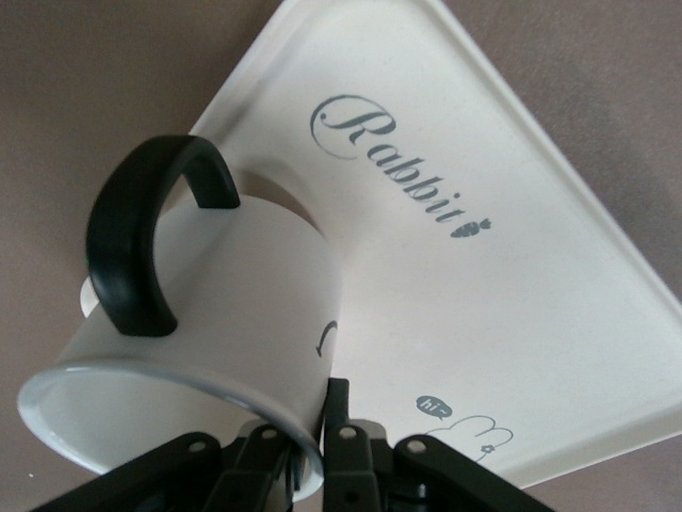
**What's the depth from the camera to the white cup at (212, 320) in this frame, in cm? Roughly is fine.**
Roughly 11 cm.

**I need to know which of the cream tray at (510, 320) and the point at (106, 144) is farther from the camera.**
That's the cream tray at (510, 320).

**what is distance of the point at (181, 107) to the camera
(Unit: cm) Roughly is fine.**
Close to 16 cm.

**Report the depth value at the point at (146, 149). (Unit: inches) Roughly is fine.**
4 in.

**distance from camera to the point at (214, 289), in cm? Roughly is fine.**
The depth is 12 cm.

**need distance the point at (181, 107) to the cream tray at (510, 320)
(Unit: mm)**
Roughly 180 mm.

